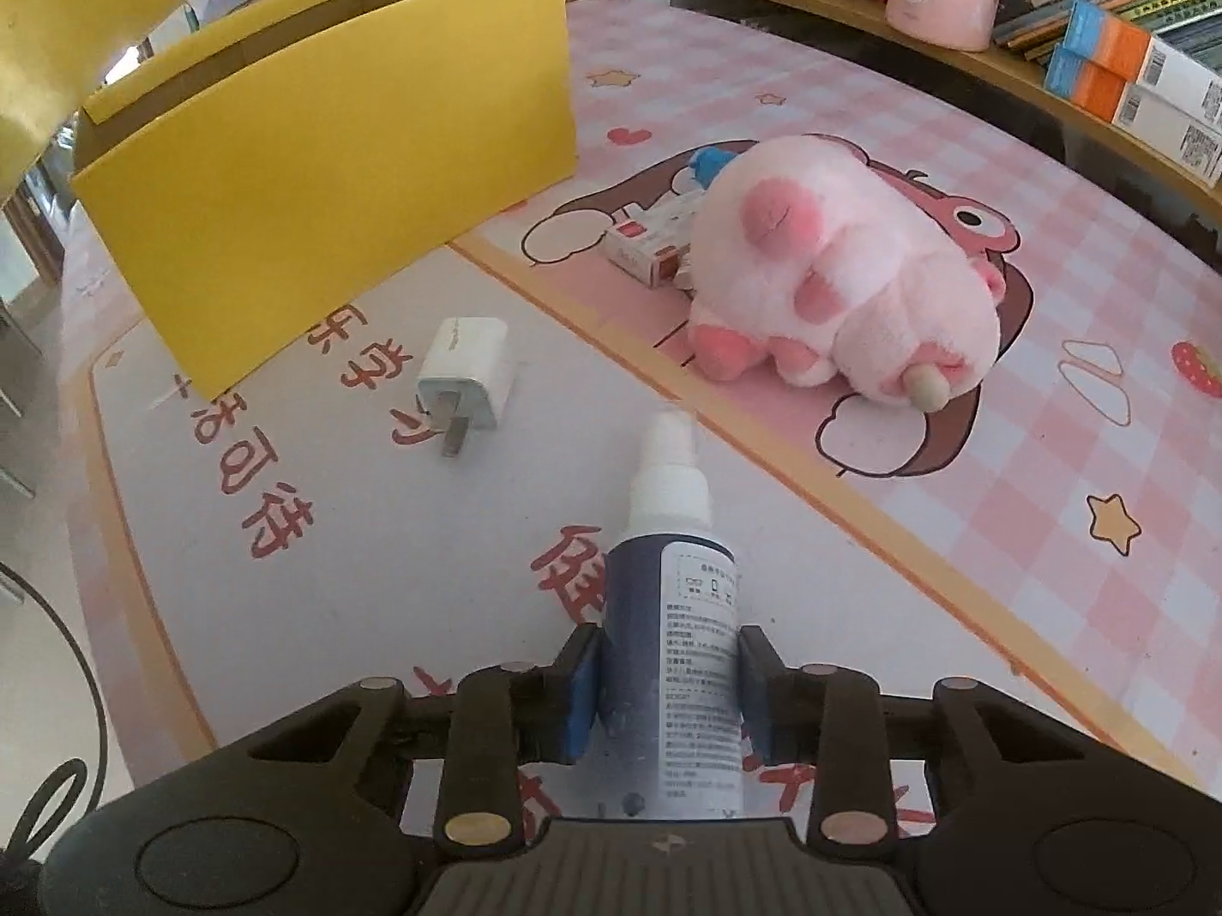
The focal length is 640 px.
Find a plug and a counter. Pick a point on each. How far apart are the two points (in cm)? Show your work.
Plug: pixel (468, 379), depth ≈ 18.8 cm
Counter: pixel (857, 520), depth ≈ 19.1 cm
Offset across the image ≈ 12.7 cm
Depth offset = 19.1 - 18.8 = 0.3 cm
Straight-line distance = √(offset across the image² + depth offset²) = √(12.7² + 0.3²) = 12.7 cm
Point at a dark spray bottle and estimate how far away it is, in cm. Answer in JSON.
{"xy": [668, 630], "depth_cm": 12.2}
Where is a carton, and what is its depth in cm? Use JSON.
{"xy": [651, 242], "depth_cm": 24.3}
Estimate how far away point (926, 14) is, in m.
0.343
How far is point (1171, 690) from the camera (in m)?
0.154
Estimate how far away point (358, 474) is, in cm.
20.0
